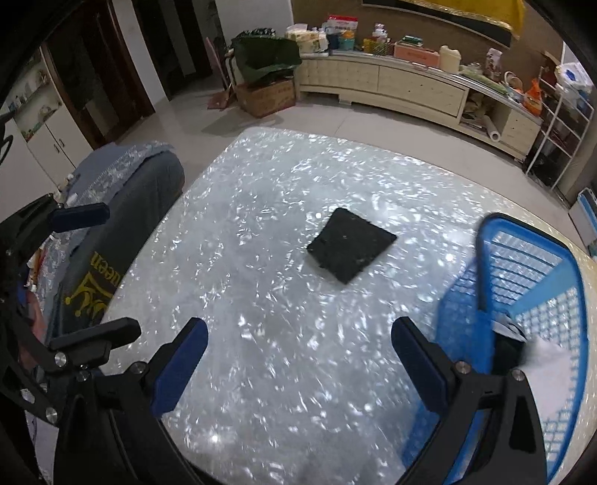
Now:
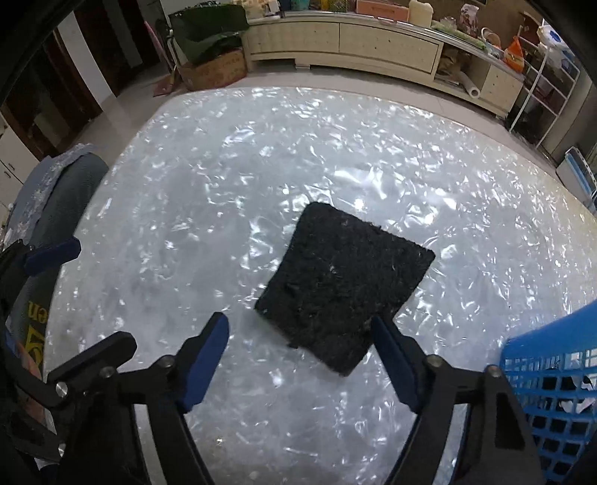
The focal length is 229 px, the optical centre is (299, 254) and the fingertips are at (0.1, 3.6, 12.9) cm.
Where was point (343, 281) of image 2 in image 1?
[349, 241]
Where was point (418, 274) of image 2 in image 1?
[386, 244]
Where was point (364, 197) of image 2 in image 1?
[366, 208]
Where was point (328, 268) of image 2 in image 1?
[343, 236]
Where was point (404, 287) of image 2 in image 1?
[378, 248]
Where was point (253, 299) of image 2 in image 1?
[305, 247]
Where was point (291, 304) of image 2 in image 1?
[323, 247]
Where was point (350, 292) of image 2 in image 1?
[352, 247]
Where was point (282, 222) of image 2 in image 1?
[323, 216]
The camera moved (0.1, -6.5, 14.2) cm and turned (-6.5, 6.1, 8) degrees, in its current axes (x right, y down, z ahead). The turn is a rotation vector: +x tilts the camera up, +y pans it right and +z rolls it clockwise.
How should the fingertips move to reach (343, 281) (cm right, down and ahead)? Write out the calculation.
In image 1: (349, 241)
Lens distortion: small
With the camera's turn undone = (349, 241) rotated by (6.5, -6.1, -8) degrees = (320, 210)
Disparity in y = 210 - 281 = -71 px
Pixels from centre = 210 - 254 = -44 px
Depth = (focal length · move down - pixels from centre · move ahead) / disparity = (229 · (-6.5) - (-44) · 14.2) / (-71) = (-1488.5 - (-624.8)) / (-71) = -863.7 / (-71) = 12.2 cm
Right of the camera = (x - centre x) · depth / focal length = (343 - 299) · 12.2 / 229 = 2.3 cm
Down from the camera = (y - centre y) · depth / focal length = (281 - 254) · 12.2 / 229 = 1.4 cm
Offset = (right, down, depth) - fingertips = (2.3, 1.4, 12.2) - (0.1, 3.6, 12.9) = (2.2, -2.2, -0.7) cm
If I closed now, would that point be between the fingertips? no
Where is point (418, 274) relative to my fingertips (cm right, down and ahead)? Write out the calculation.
In image 1: (386, 244)
Lens distortion: large, but it has little effect on this depth
With the camera's turn undone = (386, 244) rotated by (6.5, -6.1, -8) degrees = (356, 208)
Disparity in y = 208 - 274 = -66 px
Pixels from centre = 208 - 254 = -46 px
Depth = (focal length · move down - pixels from centre · move ahead) / disparity = (229 · (-6.5) - (-46) · 14.2) / (-66) = (-1488.5 - (-653.2)) / (-66) = -835.3 / (-66) = 12.7 cm
Right of the camera ≈ 7.3 cm
Down from the camera ≈ 1.2 cm
Offset = (right, down, depth) - fingertips = (7.3, 1.2, 12.7) - (0.1, 3.6, 12.9) = (7.2, -2.4, -0.2) cm
If I closed now, would that point be between the fingertips? no
